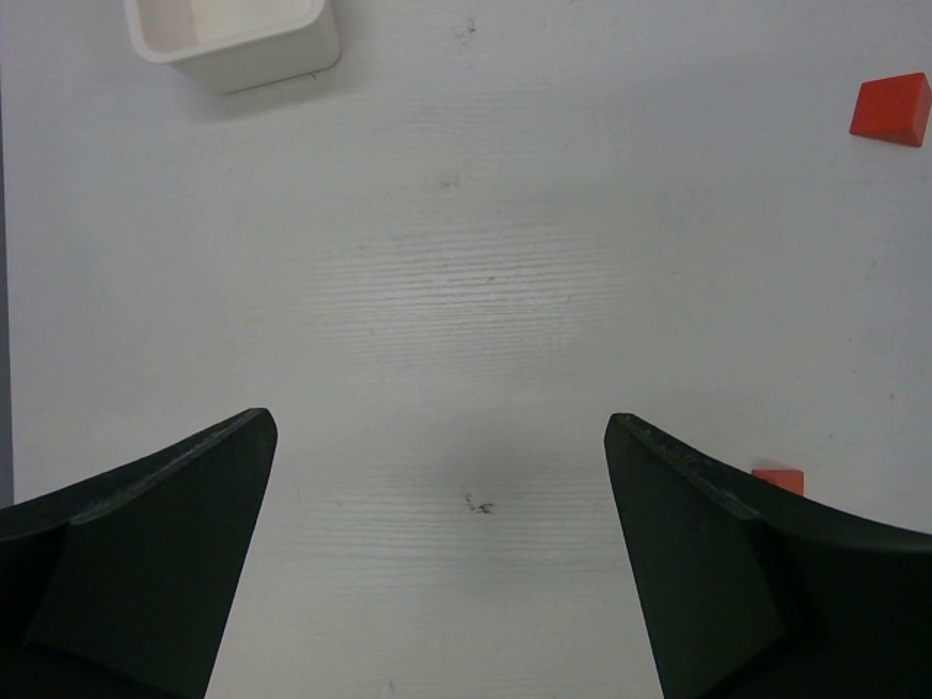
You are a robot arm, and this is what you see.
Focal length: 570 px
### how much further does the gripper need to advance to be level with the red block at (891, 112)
8.3 in.

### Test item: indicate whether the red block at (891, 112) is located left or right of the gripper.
Right.

